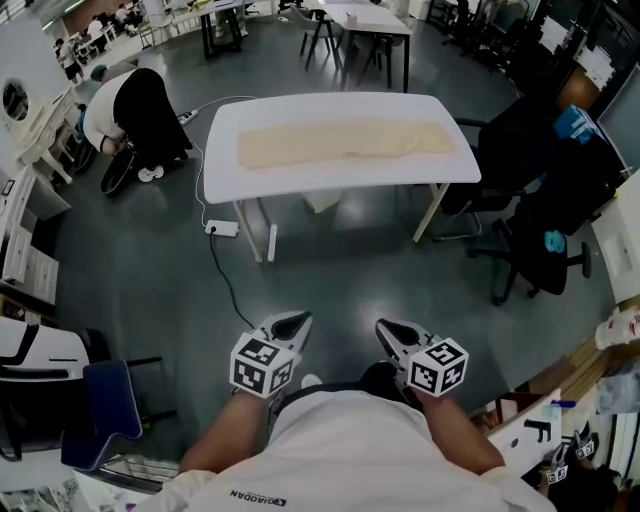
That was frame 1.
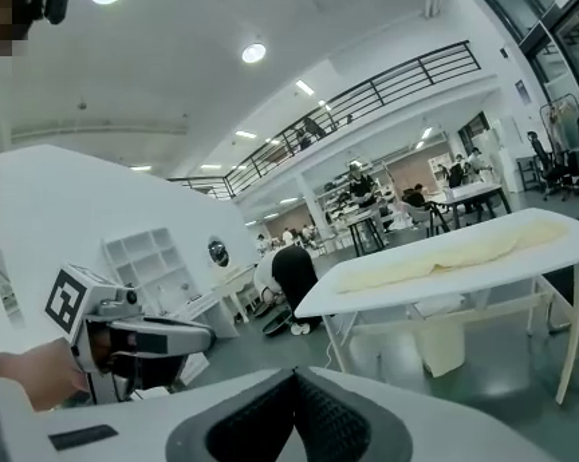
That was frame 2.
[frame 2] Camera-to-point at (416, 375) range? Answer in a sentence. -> From the look of it, the point at (416, 375) is 2.9 feet from the camera.
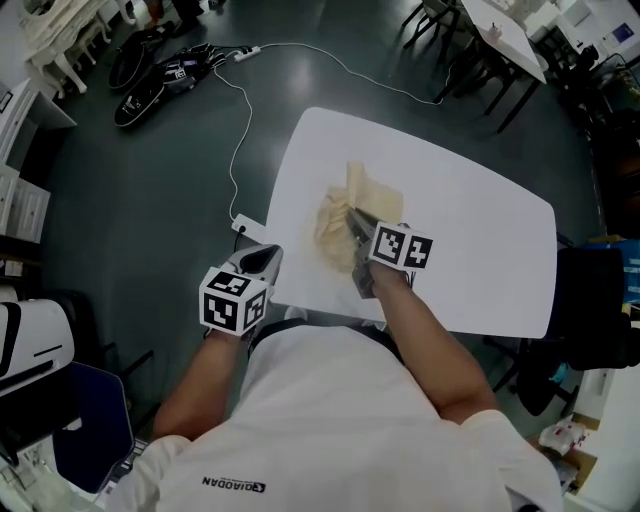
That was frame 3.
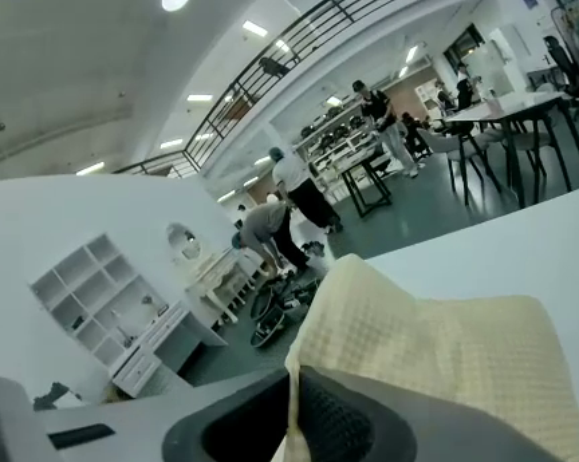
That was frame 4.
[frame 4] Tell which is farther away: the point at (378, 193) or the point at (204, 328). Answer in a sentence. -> For the point at (378, 193) versus the point at (204, 328), the deeper object is the point at (378, 193).
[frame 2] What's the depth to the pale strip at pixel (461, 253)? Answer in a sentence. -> From the lens, the pale strip at pixel (461, 253) is about 2.0 feet away.
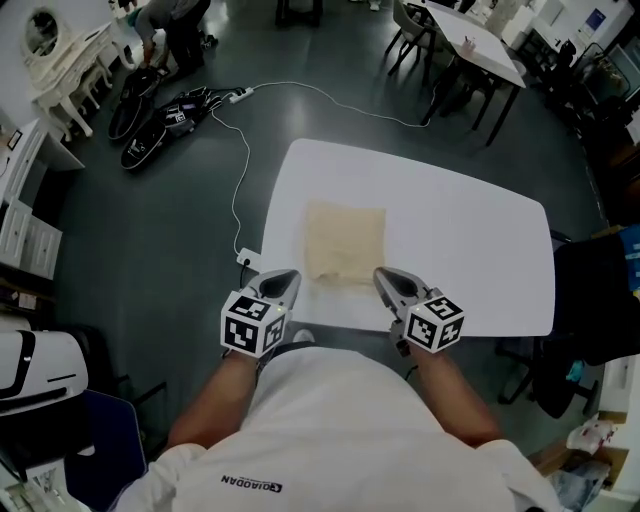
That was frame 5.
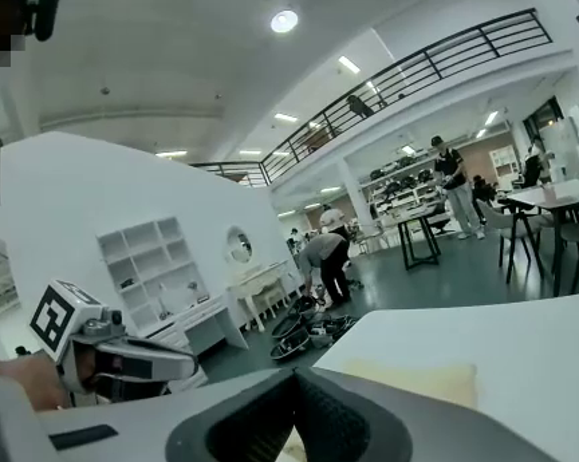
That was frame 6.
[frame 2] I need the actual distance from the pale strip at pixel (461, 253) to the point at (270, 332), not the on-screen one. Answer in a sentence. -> In the real scene, the pale strip at pixel (461, 253) and the point at (270, 332) are separated by 7.0 feet, point to point.
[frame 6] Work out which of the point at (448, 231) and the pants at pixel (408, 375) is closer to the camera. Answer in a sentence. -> Of the point at (448, 231) and the pants at pixel (408, 375), the one in front from the camera's view is the pants at pixel (408, 375).
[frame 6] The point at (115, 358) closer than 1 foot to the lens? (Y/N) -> Y
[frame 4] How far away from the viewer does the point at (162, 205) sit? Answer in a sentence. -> Seen from the camera, the point at (162, 205) lies at a depth of 9.2 feet.
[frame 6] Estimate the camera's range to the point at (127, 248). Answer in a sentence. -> The z-distance from the camera to the point at (127, 248) is 6.5 feet.
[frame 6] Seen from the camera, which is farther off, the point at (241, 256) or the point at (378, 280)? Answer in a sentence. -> Between the point at (378, 280) and the point at (241, 256), the one that lies farther from the camera is the point at (241, 256).
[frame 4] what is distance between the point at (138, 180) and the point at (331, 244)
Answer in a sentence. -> Going straight from the point at (138, 180) to the point at (331, 244) covers 9.7 feet.
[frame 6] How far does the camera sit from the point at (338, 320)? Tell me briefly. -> The point at (338, 320) is at a depth of 6.2 feet.
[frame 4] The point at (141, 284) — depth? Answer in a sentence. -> The estimated depth of the point at (141, 284) from the camera is 6.6 feet.
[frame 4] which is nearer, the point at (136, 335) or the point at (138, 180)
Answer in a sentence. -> Of the point at (138, 180) and the point at (136, 335), the one nearer the lens is the point at (136, 335).
